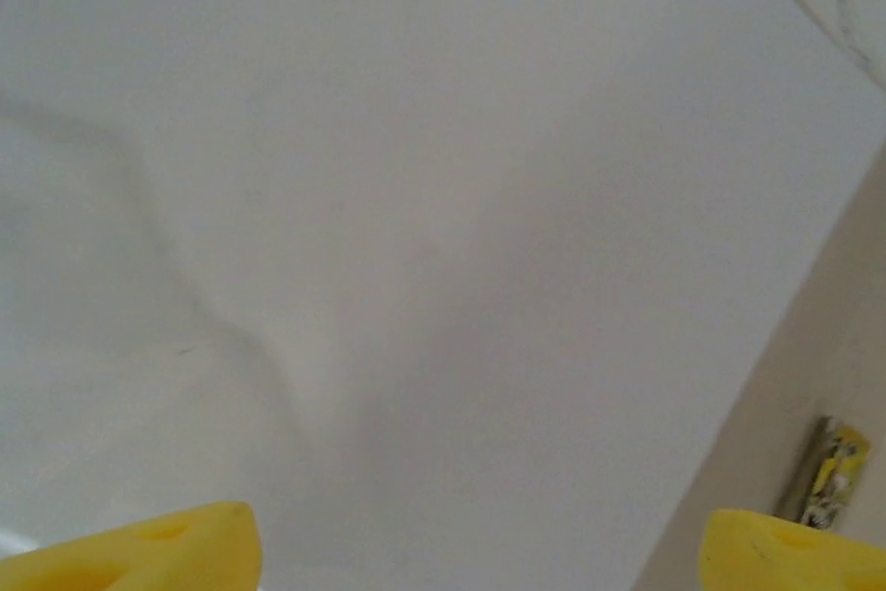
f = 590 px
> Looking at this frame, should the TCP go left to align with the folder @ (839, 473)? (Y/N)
N
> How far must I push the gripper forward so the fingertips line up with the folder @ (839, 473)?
Roughly 0.095 m
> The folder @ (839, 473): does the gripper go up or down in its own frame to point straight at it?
Down
